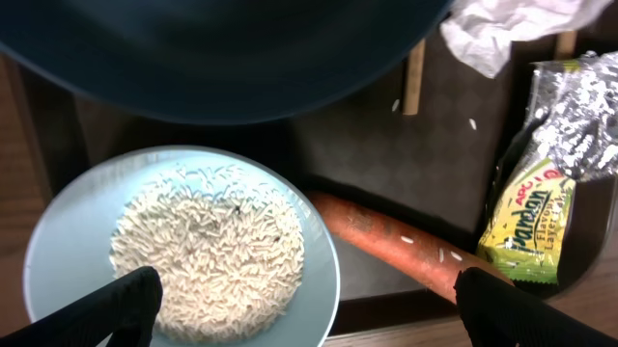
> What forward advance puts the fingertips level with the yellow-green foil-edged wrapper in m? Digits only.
0.076
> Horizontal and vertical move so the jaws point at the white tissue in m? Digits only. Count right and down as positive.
(0.082, -0.072)
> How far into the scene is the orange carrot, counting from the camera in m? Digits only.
0.162
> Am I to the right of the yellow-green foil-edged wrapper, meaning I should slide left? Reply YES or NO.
NO
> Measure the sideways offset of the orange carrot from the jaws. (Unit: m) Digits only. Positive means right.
0.057
